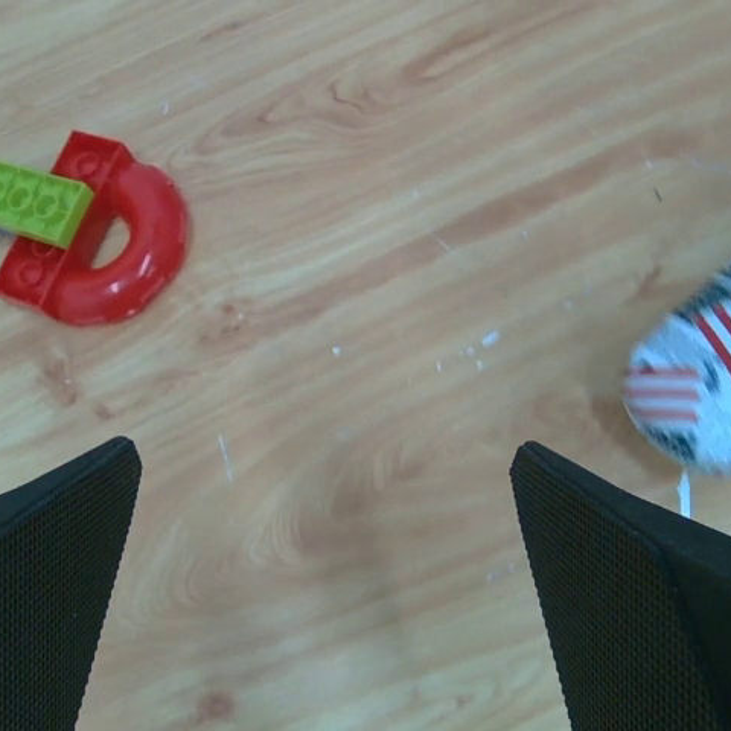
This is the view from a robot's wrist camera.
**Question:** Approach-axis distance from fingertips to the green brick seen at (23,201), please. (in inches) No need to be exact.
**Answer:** I'd say 8 inches.

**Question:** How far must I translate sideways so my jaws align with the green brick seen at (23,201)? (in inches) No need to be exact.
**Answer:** 6 inches to the left or so.

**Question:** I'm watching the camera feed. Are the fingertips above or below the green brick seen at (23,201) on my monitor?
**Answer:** The fingertips appear below the green brick seen at (23,201) in the frame.

